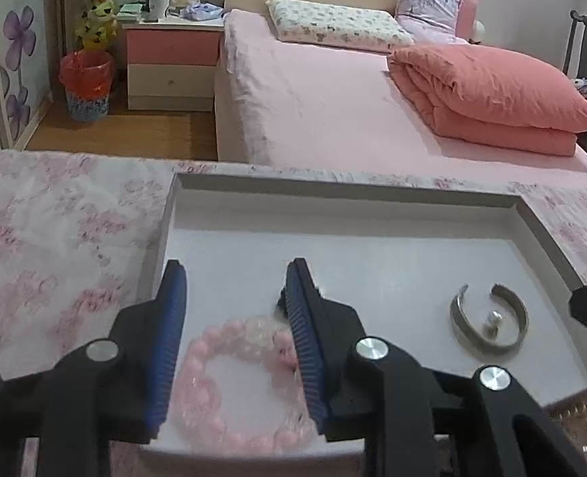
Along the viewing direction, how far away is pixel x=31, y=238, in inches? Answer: 10.3
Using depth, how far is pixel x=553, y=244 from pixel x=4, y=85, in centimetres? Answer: 170.9
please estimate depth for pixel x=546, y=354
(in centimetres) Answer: 27.0
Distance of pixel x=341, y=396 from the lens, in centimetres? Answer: 7.6
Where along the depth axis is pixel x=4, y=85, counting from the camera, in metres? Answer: 1.219
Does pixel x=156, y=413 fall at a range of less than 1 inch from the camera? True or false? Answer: False
